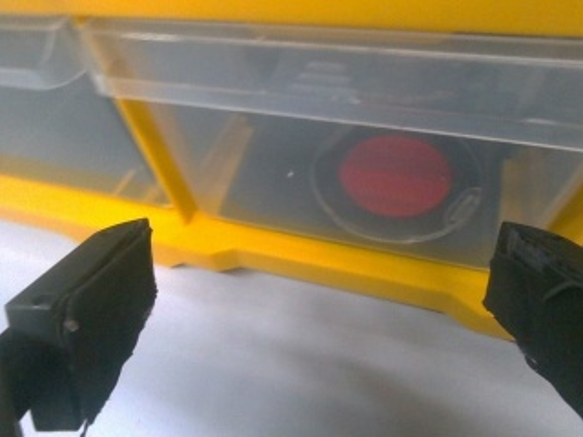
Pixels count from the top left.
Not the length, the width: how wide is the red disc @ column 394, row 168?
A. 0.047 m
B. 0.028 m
B. 0.028 m

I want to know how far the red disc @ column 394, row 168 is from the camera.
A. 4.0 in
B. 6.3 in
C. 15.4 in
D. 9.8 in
A. 4.0 in

